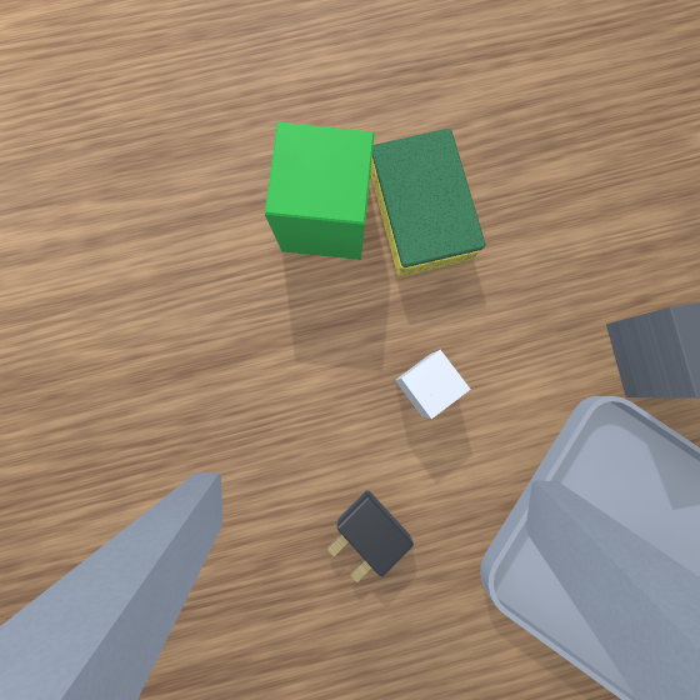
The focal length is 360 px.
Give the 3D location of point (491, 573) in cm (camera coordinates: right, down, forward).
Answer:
(9.1, 14.3, 23.4)

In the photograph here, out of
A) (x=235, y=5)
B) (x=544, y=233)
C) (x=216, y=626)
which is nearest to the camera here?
(x=216, y=626)

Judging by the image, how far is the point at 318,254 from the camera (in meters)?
0.27

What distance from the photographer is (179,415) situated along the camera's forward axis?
0.26 m

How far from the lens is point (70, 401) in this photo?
0.847ft

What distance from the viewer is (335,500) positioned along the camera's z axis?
25.2cm

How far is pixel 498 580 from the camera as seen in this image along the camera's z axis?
9.61 inches

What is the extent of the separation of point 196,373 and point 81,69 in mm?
261

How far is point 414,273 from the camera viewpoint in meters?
0.27

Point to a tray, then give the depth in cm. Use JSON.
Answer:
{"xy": [623, 485], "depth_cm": 25.2}

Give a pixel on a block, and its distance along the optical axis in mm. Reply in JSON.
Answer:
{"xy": [433, 384], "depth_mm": 230}

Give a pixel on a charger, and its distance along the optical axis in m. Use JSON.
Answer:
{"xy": [371, 536], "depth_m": 0.232}

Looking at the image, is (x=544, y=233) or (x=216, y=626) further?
(x=544, y=233)

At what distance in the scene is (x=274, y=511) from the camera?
0.25 m

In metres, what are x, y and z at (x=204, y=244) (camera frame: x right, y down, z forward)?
(-0.109, -0.079, 0.272)

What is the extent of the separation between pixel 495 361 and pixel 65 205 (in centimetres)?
34.2

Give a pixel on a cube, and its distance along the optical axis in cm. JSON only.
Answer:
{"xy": [319, 189], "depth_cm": 21.5}

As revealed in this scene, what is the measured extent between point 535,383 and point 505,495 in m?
0.08

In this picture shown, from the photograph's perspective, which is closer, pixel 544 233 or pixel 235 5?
pixel 544 233

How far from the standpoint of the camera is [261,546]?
0.25 m

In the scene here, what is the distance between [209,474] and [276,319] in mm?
173

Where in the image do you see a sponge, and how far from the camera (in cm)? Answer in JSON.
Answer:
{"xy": [425, 203], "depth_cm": 24.9}
